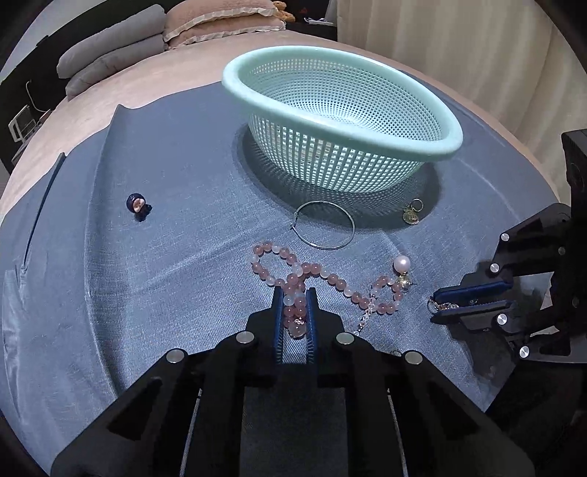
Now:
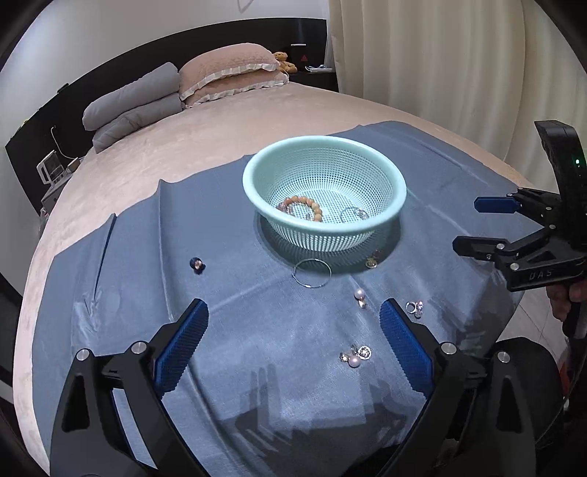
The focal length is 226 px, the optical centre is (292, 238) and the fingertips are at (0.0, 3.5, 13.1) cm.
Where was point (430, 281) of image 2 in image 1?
[483, 251]
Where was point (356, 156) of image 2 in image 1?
[385, 81]
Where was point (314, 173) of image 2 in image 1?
[325, 95]
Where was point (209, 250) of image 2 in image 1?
[160, 183]
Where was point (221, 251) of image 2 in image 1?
[179, 185]
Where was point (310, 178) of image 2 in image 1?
[319, 101]
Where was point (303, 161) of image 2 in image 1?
[312, 77]
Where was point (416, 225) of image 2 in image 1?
[454, 178]
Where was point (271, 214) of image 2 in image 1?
[266, 106]
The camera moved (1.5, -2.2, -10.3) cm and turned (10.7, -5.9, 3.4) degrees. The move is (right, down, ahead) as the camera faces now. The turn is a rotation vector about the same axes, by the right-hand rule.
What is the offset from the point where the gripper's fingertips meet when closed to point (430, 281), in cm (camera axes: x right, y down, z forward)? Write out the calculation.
In image 1: (483, 251)
Lens distortion: too large to triangulate
Estimated depth ≈ 22.7 cm
Right of the camera ≈ 16.2 cm
Down from the camera ≈ 5.1 cm
Offset = (right, down, depth) - fingertips = (16.2, 5.1, 22.7) - (0.0, 3.5, 13.1) = (16.2, 1.6, 9.6) cm
Would the fingertips close on that exact spot? no
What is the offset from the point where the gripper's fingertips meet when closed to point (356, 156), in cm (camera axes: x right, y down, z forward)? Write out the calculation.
In image 1: (385, 81)
Lens distortion: too large to triangulate
Estimated depth ≈ 31.6 cm
Right of the camera ≈ 9.7 cm
Down from the camera ≈ -12.4 cm
Offset = (right, down, depth) - fingertips = (9.7, -12.4, 31.6) - (0.0, 3.5, 13.1) = (9.7, -15.9, 18.5) cm
Would the fingertips close on that exact spot? no
